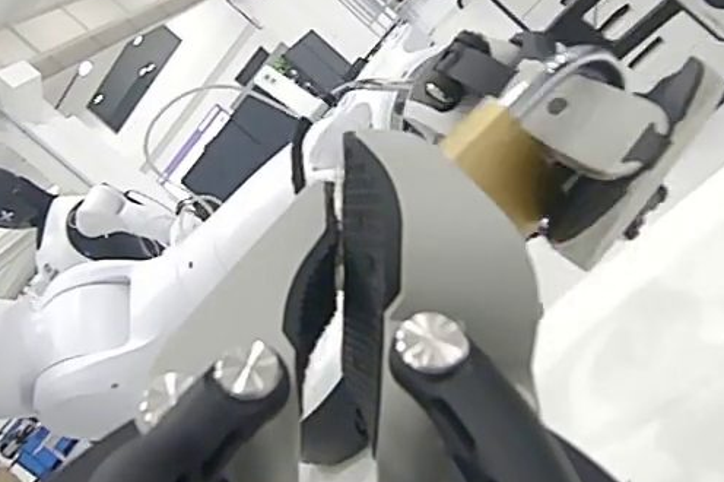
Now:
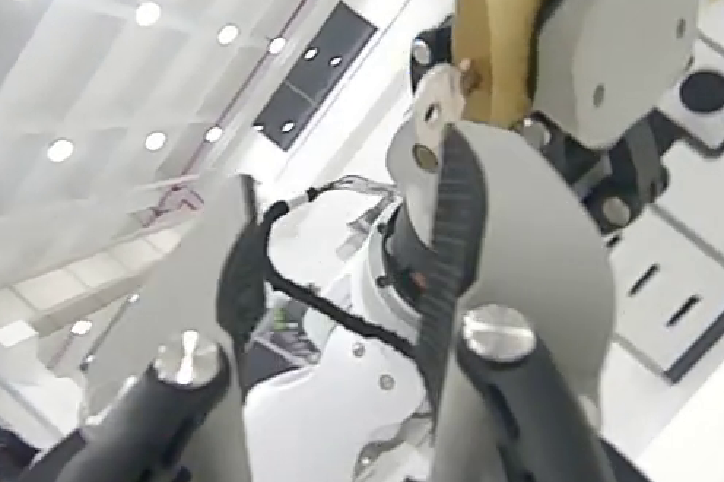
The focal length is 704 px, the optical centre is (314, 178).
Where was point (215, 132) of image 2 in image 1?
out of view
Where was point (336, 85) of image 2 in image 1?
out of view
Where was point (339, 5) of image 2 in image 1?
out of view
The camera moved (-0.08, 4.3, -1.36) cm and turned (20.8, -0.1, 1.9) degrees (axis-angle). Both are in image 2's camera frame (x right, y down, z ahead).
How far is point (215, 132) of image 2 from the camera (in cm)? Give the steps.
Same point in image 1: out of view, so can't triangulate
Estimated depth: about 660.7 cm
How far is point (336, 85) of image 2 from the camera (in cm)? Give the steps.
Same point in image 1: out of view, so can't triangulate
Estimated depth: about 634.1 cm
